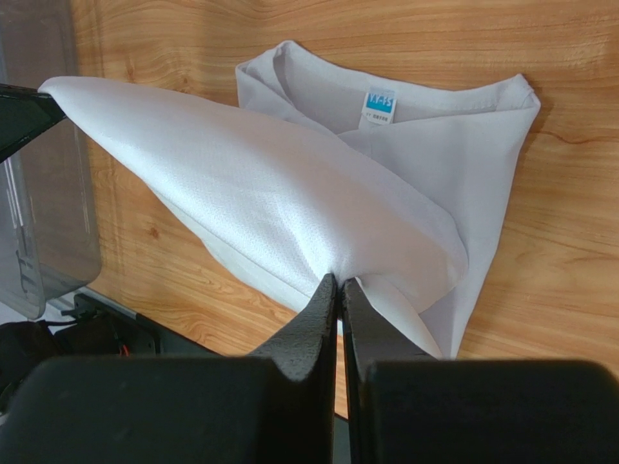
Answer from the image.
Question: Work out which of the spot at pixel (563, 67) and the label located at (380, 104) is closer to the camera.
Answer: spot at pixel (563, 67)

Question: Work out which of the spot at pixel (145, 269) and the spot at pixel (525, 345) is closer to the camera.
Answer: spot at pixel (525, 345)

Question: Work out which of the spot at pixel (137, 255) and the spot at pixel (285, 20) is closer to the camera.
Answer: spot at pixel (285, 20)

